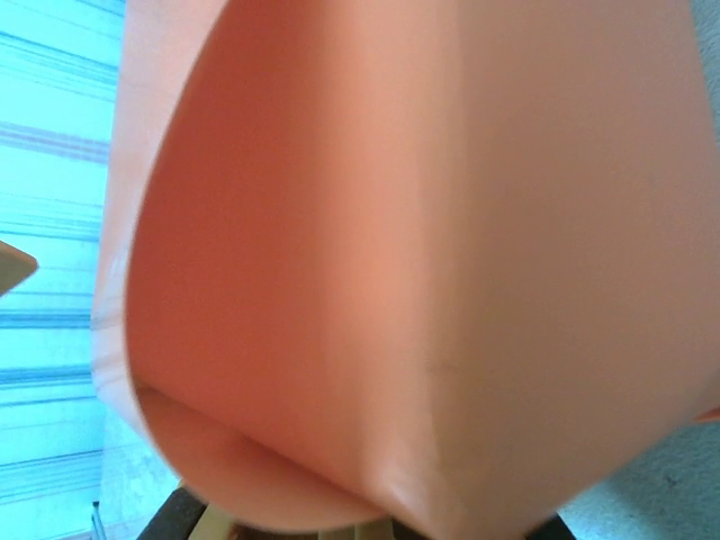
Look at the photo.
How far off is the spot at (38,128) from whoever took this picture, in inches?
21.6 in
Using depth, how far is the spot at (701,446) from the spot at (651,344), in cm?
1.9 cm
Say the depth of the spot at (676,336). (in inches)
3.0 in
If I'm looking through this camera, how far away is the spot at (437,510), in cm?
6.0 cm
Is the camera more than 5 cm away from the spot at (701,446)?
yes
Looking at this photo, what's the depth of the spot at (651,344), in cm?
7.6 cm
